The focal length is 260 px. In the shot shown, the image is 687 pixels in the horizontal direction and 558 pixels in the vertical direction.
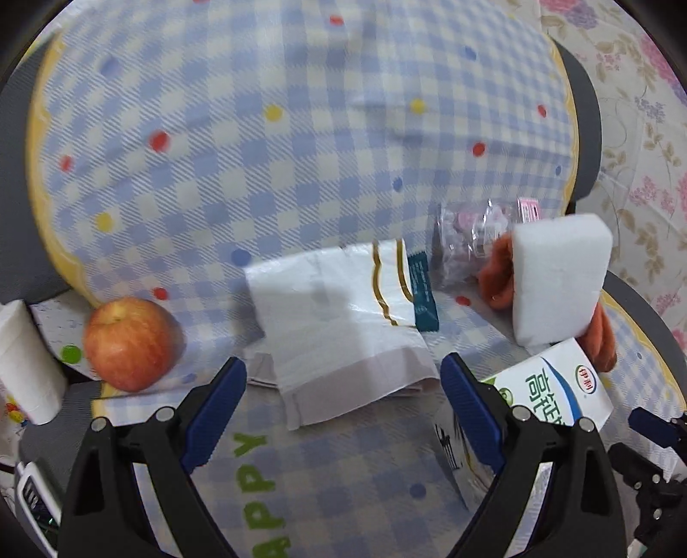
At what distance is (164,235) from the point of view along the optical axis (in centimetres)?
14.7

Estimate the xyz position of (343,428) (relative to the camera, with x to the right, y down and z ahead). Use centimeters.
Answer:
(0.1, 7.8, 13.6)

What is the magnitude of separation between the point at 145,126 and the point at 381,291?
0.201m

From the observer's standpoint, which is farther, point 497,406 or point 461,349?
point 461,349

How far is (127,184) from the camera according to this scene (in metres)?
0.116

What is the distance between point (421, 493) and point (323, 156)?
20.5 cm

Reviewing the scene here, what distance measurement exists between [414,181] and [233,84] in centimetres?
15.3

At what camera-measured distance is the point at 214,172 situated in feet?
0.440

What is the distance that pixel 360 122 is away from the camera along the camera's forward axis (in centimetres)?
15.4

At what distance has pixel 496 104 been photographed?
0.558 ft

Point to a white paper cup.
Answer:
[25,365]

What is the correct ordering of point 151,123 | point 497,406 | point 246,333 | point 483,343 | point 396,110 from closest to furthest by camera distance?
point 497,406 < point 151,123 < point 396,110 < point 483,343 < point 246,333

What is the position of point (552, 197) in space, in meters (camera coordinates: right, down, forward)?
(0.276, -0.122, 0.251)

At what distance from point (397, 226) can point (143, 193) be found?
7.70 inches

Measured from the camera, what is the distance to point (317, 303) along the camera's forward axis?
0.639 ft

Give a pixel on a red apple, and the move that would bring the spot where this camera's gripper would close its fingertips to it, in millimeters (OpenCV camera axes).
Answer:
[130, 343], offset (-148, 2, 9)

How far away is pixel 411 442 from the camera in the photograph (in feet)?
0.423

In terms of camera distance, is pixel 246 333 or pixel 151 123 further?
pixel 246 333

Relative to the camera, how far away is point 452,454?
10.6 cm
